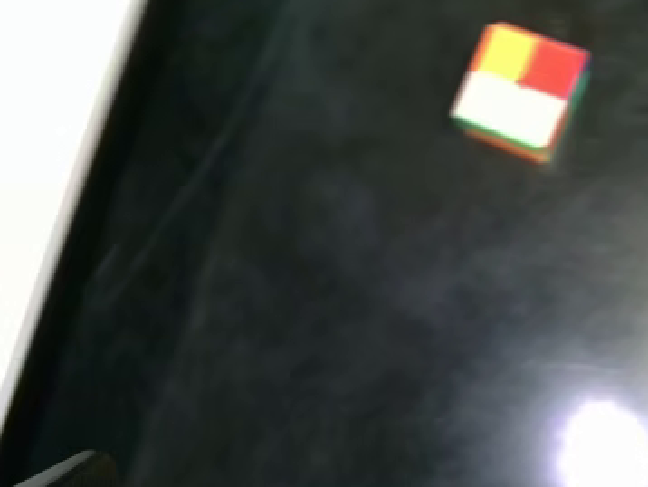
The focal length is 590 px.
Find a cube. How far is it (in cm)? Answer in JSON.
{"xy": [524, 82], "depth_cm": 29.2}
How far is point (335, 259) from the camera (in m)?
0.373
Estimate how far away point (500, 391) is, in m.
0.350
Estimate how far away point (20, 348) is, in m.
0.343
